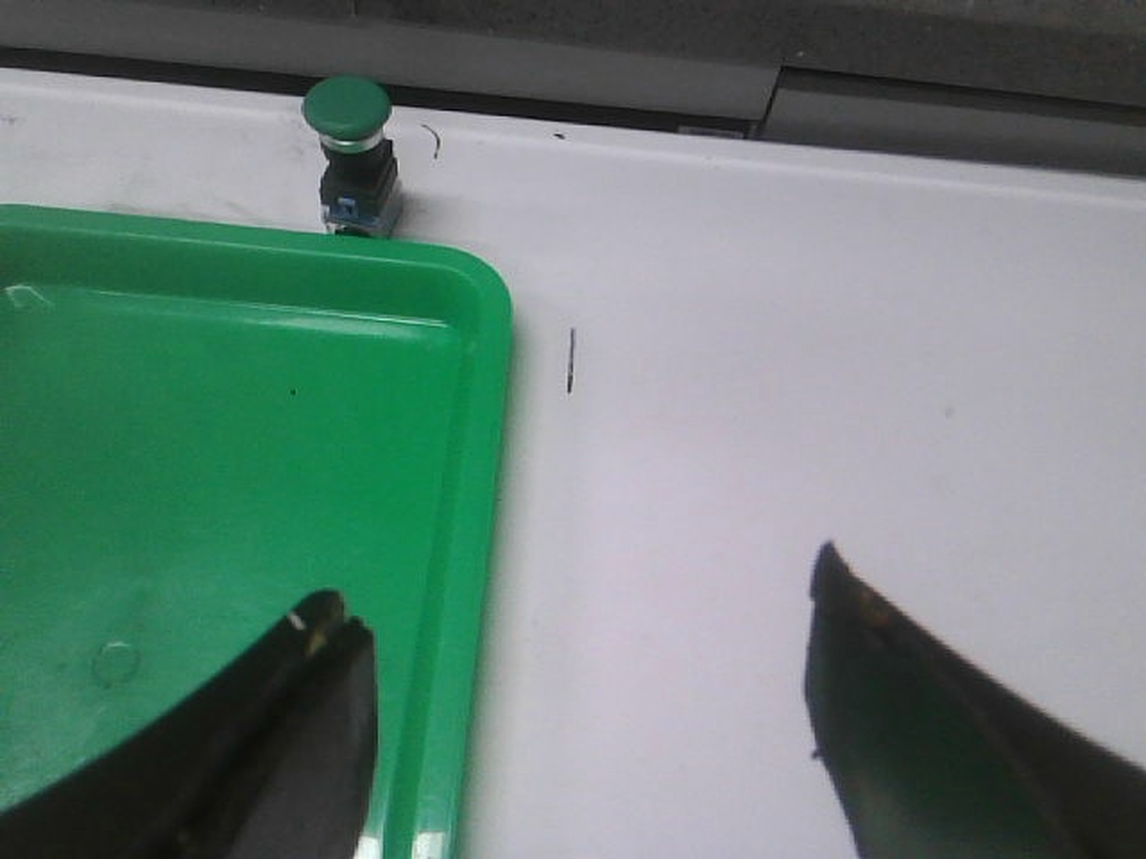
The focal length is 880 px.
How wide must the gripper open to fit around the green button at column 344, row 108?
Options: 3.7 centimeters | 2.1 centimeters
3.7 centimeters
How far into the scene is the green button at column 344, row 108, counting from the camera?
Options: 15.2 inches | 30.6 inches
15.2 inches
